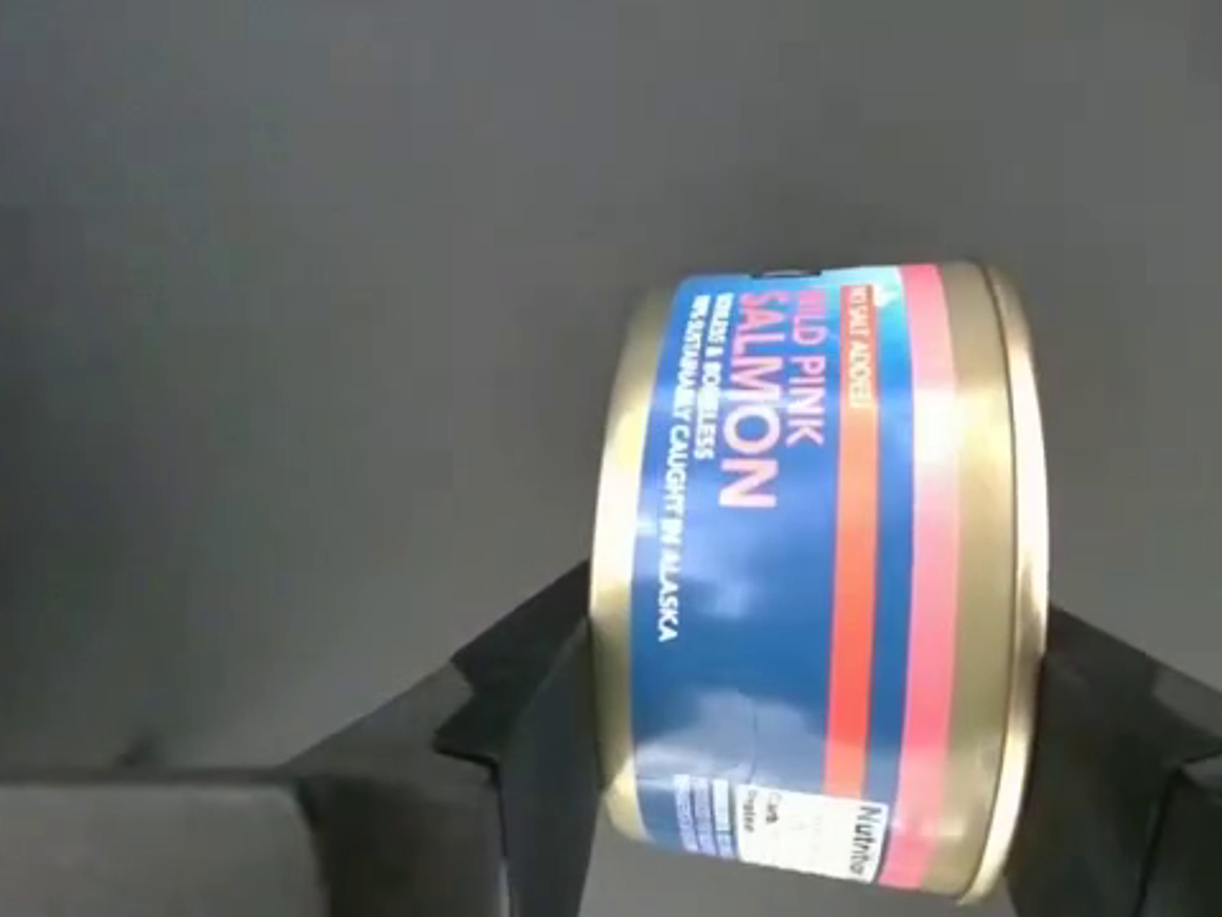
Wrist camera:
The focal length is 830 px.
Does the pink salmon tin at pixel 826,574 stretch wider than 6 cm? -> nope
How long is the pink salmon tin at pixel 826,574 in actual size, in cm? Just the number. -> 7
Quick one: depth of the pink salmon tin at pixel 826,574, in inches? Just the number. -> 3
